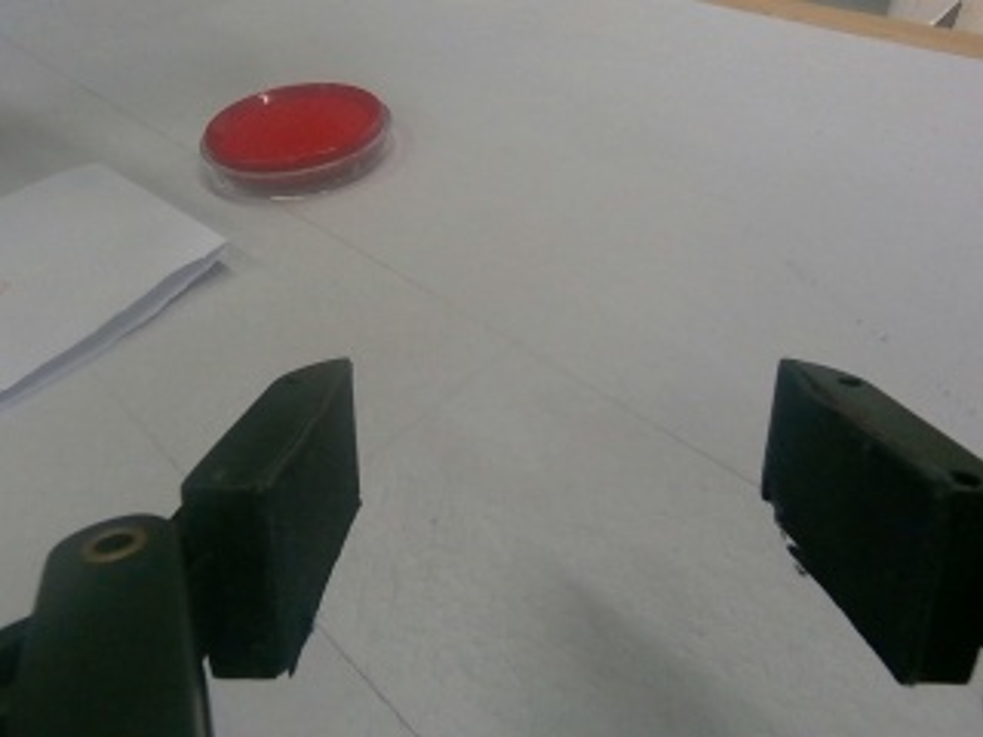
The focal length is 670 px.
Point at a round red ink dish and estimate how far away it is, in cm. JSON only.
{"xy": [293, 142], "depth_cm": 27.1}
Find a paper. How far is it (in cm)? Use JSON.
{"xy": [13, 296], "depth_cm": 21.9}
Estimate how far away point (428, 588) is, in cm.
14.7
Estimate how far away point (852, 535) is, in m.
0.079
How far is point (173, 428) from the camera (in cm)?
18.4
